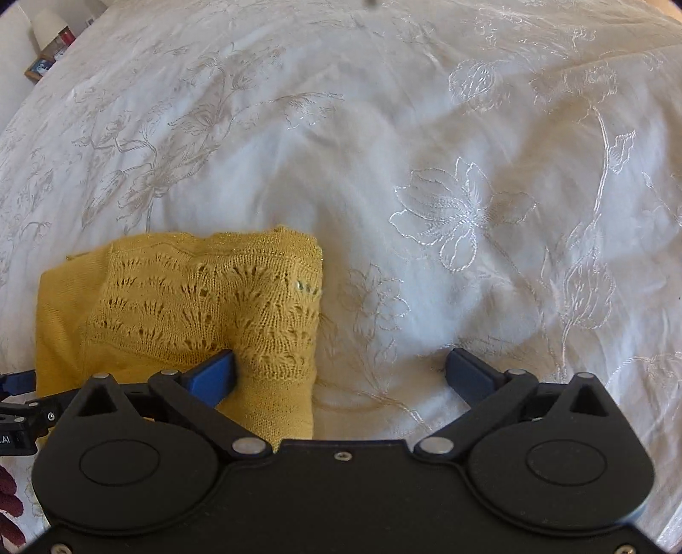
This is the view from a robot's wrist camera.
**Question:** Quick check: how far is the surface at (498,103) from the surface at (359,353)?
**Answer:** 18.0 centimetres

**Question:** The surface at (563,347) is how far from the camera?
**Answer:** 12.1 centimetres

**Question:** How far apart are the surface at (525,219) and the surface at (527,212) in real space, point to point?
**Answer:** 0.4 centimetres

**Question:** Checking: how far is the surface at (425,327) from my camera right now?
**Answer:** 13.4 centimetres

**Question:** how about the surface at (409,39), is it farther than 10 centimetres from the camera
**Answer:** yes

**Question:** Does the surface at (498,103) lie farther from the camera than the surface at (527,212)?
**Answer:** yes

